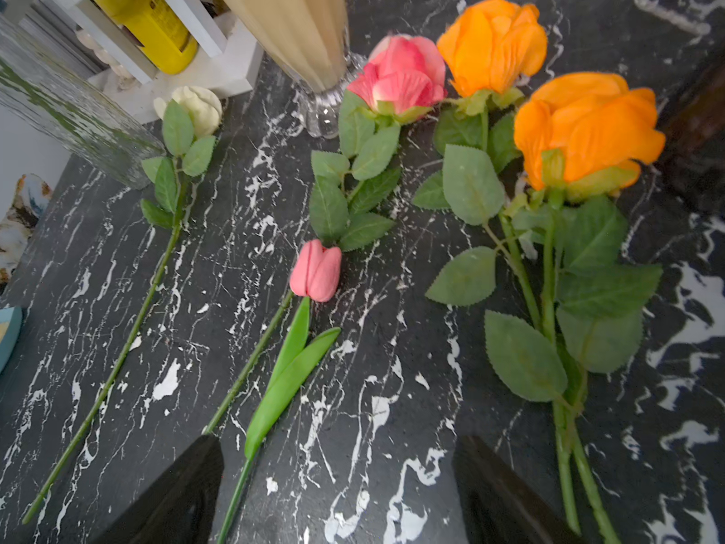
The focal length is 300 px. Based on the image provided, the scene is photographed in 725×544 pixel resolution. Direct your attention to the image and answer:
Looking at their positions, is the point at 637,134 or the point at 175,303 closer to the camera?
the point at 637,134

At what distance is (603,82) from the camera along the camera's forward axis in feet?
0.586

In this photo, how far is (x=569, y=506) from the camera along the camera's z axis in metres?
0.067

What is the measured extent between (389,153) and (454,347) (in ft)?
0.490

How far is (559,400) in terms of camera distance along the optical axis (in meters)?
0.168

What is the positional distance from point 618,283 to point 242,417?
27.9 centimetres

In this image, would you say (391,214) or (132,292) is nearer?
(391,214)

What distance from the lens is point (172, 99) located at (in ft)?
1.195

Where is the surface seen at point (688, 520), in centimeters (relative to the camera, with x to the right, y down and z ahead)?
(15.1, 10.8, 15.4)

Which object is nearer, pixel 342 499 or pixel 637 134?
pixel 637 134

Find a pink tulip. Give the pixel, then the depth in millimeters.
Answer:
(316, 271), 230 millimeters

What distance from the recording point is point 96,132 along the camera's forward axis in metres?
0.350

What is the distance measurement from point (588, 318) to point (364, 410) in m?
0.148

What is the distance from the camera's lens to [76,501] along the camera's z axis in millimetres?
277

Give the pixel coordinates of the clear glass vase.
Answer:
(48, 103)

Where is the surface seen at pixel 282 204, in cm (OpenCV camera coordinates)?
(-8.5, -6.5, 31.0)

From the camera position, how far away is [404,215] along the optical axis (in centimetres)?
25.8

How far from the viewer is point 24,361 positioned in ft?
1.258
